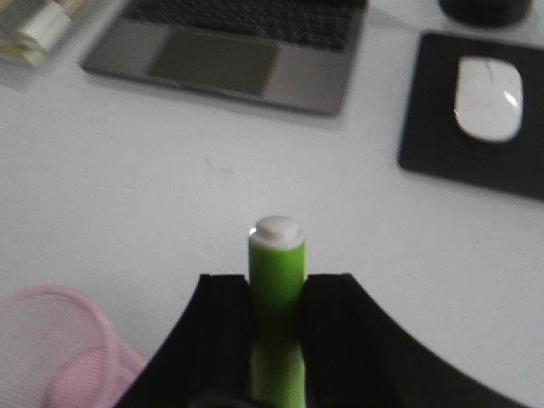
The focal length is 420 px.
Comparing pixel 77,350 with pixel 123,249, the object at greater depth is pixel 123,249.
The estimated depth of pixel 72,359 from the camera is 29 centimetres.
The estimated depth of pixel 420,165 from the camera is 40 centimetres.
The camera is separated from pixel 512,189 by 38 centimetres.
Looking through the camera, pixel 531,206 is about 37 centimetres away.
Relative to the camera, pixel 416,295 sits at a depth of 33 centimetres.
